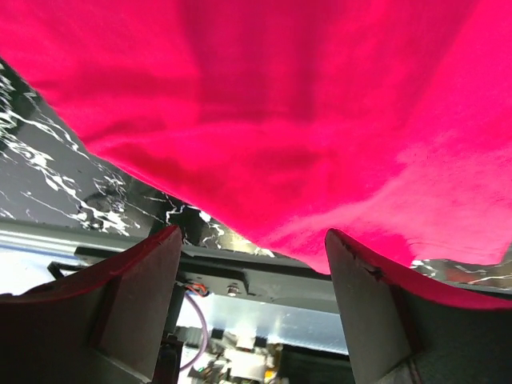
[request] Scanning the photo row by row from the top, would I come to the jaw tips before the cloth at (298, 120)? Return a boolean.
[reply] False
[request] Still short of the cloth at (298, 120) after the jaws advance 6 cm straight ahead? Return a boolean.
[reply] False
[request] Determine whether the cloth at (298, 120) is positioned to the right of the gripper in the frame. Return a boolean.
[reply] True
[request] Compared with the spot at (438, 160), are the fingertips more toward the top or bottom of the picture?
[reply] Bottom
